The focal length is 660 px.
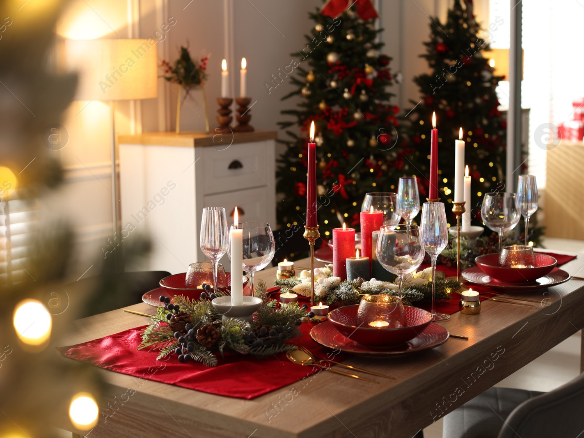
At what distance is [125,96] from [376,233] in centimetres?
158

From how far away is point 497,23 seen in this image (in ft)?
16.8

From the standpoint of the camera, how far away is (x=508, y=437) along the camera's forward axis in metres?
0.99

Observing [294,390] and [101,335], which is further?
[101,335]

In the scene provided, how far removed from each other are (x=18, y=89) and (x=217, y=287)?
119cm

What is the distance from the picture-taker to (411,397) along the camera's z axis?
1.18 metres

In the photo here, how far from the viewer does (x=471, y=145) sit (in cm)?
435

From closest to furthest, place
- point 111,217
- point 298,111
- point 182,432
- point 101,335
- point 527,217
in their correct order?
1. point 182,432
2. point 101,335
3. point 527,217
4. point 111,217
5. point 298,111

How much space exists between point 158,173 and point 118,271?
283 cm

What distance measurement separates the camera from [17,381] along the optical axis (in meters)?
0.36

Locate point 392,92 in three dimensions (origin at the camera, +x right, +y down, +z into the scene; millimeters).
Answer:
(716, -907, 4732)

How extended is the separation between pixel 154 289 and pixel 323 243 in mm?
1954

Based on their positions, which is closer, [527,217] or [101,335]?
[101,335]

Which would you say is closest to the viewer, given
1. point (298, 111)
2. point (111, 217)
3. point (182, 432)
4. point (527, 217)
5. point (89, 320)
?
point (89, 320)

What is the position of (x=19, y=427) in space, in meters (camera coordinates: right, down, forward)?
(-0.15, 0.11, 0.36)

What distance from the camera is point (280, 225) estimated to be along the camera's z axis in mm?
4052

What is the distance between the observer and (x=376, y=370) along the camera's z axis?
1.17m

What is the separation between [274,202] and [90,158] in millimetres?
2033

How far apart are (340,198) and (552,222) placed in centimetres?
218

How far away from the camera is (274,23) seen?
13.5 feet

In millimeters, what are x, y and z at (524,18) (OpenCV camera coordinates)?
(1568, -1352, 4454)

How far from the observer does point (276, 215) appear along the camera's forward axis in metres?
4.05

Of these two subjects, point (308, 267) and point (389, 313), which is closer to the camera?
point (389, 313)
